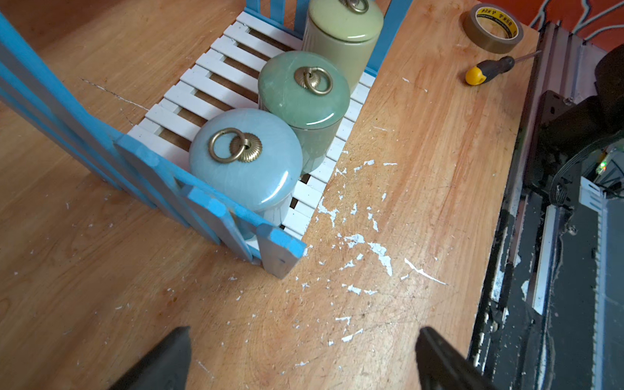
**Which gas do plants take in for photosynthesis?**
Carbon dioxide

**Give me the depth of the screwdriver seen at (x=488, y=70).**
~404 millimetres

**depth of point (x=294, y=202)**
~281 millimetres

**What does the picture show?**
Three lidded jars with brass-coloured rings sit in a blue and white slatted rack on a wooden table, with a roll of tape and a screwdriver nearby.

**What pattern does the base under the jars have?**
White parallel slats with gaps

**Depth check: which is nearer the camera, the tape roll seen at (x=484, y=37) or point (x=214, y=57)?**
point (x=214, y=57)

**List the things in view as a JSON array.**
["blue jar with ring", "green jar with ring", "yellowish-green jar with ring", "blue and white slatted rack", "roll of tape", "screwdriver", "wooden tabletop", "white flakes", "black metal rails", "cables", "gripper fingers"]

**Where along the depth axis is point (x=367, y=369), counting from the camera?**
~240 millimetres

